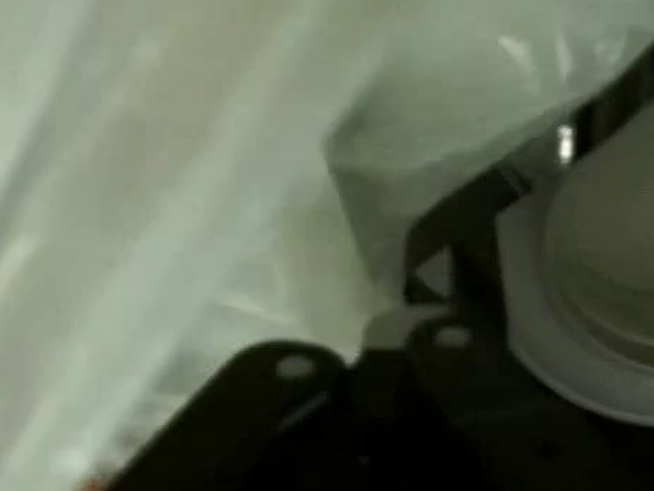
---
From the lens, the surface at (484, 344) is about 13 cm away.
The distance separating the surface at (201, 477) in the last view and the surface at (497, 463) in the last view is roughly 3 cm.
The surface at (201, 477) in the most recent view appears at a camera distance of 10 cm.
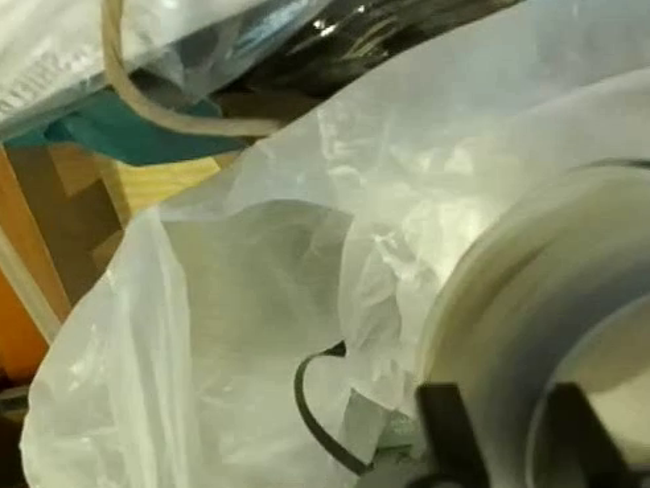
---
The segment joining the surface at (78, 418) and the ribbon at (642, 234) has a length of 15 cm.
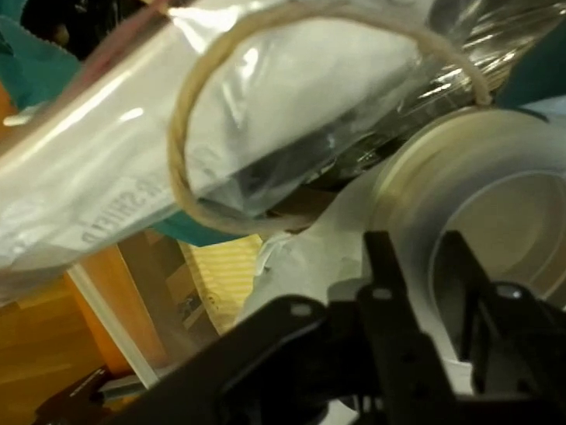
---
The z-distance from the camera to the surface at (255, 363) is 10 cm.
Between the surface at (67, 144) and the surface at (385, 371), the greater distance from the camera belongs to the surface at (67, 144).
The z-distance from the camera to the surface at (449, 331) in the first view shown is 13 cm.
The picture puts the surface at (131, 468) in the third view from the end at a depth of 11 cm.
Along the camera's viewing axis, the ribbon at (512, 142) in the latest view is 16 cm out.
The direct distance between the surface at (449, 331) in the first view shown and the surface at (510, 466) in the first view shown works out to 3 cm.
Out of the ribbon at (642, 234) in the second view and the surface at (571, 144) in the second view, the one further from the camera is the surface at (571, 144) in the second view.
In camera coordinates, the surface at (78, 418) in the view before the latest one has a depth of 25 cm.
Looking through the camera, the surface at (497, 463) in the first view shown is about 10 cm away.
